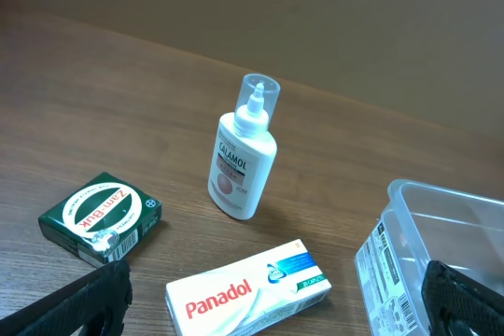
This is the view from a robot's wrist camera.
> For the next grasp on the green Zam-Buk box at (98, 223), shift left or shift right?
left
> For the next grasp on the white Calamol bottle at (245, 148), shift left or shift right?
left
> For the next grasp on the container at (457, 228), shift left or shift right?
right
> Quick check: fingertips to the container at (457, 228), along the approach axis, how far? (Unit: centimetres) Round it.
15
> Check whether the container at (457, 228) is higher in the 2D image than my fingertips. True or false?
True.
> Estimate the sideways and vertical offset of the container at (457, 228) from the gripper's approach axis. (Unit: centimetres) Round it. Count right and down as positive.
(16, 10)
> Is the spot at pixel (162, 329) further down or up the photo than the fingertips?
Down.
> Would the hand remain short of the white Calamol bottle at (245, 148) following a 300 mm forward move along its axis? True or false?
False.
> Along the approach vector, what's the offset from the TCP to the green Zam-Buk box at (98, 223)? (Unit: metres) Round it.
0.12
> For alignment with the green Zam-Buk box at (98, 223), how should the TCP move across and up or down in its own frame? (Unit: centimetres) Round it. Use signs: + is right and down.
(-14, 7)
